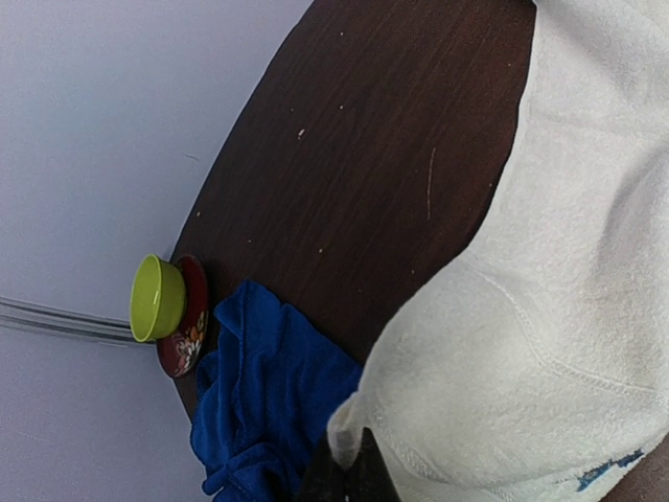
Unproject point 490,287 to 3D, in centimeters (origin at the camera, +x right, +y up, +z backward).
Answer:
(8.8, -1.5, -19.8)

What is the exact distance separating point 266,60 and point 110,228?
0.334 meters

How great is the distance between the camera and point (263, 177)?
14.86 inches

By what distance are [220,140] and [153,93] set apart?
4.86 inches

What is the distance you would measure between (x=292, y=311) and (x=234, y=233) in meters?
0.150

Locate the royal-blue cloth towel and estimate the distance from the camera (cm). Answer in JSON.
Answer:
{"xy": [261, 403], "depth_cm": 25.5}

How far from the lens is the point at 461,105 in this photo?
0.232 metres

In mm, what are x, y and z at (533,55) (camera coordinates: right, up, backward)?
(136, 148, -198)

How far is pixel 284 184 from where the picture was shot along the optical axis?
34.8 cm

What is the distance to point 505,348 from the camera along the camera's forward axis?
18.5 centimetres

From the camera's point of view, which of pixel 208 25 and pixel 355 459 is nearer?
pixel 355 459

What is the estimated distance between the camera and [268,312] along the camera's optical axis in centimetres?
29.9

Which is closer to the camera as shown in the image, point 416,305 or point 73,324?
point 416,305

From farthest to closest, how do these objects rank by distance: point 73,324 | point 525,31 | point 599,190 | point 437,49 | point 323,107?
point 73,324 → point 323,107 → point 437,49 → point 525,31 → point 599,190

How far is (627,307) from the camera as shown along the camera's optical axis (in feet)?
0.467

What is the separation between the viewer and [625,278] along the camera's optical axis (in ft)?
0.482

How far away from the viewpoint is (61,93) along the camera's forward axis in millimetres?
304

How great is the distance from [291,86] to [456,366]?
36.5 centimetres

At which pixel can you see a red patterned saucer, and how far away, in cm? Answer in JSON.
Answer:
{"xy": [190, 329], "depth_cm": 39.9}
